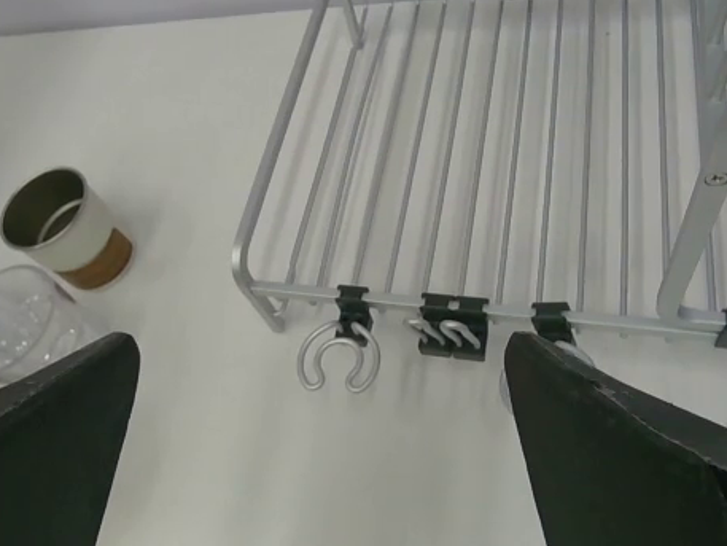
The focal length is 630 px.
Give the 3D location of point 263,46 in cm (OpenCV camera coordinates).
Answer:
(-10.2, -22.9, 62.3)

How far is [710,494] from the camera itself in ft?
0.228

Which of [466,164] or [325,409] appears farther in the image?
[466,164]

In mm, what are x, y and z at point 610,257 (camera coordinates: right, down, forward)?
(168, -11, 433)

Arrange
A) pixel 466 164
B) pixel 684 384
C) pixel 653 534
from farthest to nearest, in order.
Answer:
pixel 466 164 > pixel 684 384 > pixel 653 534

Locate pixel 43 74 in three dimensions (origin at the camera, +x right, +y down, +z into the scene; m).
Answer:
(-0.368, -0.229, 0.692)

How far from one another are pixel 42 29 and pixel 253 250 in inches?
18.80

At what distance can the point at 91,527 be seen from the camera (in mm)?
122

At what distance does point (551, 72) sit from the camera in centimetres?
52.3

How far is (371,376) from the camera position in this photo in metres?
0.385

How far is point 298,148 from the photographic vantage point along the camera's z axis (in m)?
0.547

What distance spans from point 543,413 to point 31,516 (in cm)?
9.3

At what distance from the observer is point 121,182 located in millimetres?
578

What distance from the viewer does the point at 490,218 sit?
0.469 metres

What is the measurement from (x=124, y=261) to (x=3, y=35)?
45.0 cm

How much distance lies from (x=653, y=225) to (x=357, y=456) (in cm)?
25.6

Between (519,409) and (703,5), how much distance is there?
0.217 m

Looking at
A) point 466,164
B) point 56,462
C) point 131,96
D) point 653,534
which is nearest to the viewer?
point 653,534

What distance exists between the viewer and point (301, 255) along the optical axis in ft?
1.613

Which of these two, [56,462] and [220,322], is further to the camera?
[220,322]

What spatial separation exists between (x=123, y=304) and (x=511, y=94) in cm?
36.7

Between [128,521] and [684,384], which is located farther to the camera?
[128,521]

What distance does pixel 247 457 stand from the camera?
1.384ft
